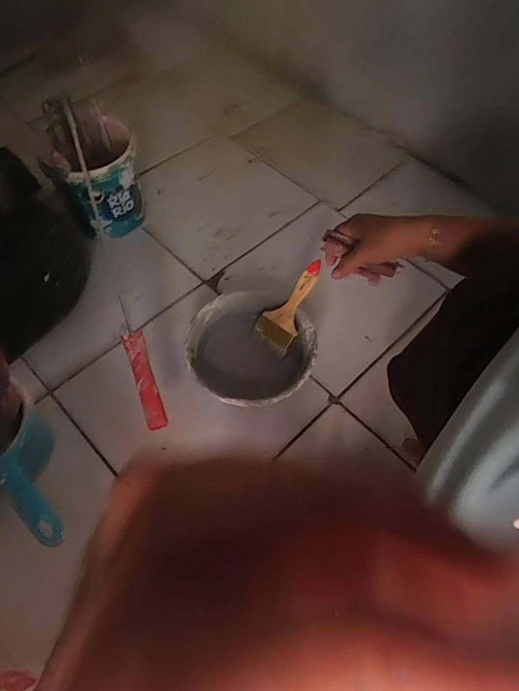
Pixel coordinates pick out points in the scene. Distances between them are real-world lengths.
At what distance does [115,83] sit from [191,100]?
0.259m

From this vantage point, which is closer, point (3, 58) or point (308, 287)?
point (308, 287)

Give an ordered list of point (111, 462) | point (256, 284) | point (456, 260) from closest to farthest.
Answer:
point (456, 260) → point (111, 462) → point (256, 284)

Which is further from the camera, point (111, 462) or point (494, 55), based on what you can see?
point (494, 55)

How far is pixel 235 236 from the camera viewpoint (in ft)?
2.838

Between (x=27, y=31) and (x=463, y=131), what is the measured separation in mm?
1240

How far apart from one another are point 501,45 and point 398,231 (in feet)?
1.911

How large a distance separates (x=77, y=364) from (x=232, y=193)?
19.32 inches

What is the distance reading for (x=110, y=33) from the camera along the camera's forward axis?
1.201 metres

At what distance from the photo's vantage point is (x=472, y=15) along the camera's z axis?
73.3cm

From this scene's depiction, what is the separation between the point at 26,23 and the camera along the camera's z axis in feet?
4.064

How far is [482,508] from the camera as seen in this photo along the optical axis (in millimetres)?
267

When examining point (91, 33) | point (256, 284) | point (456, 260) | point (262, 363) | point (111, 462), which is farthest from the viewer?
point (91, 33)

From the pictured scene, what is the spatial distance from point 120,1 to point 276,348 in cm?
103.3

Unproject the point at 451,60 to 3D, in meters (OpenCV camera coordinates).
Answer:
(0.395, -0.588, 0.900)

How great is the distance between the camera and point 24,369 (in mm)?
697

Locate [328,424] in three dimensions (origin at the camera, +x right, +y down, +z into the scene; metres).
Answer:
(0.110, 0.125, 0.694)

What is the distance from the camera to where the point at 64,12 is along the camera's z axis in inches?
46.99

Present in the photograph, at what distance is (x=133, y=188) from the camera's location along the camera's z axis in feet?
2.617

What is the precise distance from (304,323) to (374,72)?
71.2 centimetres

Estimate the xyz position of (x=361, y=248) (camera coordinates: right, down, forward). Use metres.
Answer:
(0.127, -0.121, 0.545)

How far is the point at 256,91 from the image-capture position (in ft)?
4.315

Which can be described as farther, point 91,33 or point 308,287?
point 91,33
